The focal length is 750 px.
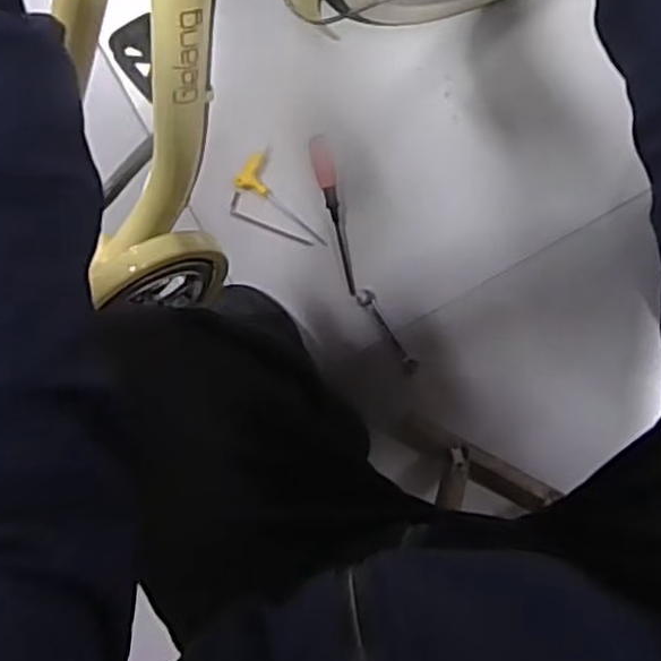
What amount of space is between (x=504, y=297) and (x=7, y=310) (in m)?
0.693

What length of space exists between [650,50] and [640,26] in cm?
1.3

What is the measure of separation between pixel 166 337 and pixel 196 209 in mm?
494

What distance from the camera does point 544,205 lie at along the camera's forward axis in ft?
2.908

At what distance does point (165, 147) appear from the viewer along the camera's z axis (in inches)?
24.10

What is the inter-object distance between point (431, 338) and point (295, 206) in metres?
0.240

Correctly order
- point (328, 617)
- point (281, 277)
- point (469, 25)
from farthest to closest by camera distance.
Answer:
point (281, 277) > point (469, 25) > point (328, 617)

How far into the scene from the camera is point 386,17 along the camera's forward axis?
0.781 meters

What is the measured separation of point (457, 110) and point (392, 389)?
35.5 cm

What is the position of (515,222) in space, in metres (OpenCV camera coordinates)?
(0.228, -0.133, 0.902)

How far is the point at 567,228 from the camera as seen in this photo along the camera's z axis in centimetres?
87.9

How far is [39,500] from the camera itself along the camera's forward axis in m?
0.292

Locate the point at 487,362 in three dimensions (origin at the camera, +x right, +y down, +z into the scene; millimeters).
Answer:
(192, 39, 906)

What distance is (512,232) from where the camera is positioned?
2.969 feet

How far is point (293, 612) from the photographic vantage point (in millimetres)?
335

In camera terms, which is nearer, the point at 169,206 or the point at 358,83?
the point at 169,206

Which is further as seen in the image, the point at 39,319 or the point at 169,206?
the point at 169,206

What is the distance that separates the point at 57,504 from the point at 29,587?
0.029 m

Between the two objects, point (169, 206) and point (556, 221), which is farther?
point (556, 221)

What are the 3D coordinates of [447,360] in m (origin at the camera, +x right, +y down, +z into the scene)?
(0.146, 0.036, 0.923)

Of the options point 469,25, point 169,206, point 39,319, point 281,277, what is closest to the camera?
point 39,319

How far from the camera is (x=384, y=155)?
920 millimetres

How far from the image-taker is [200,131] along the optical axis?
2.000 feet
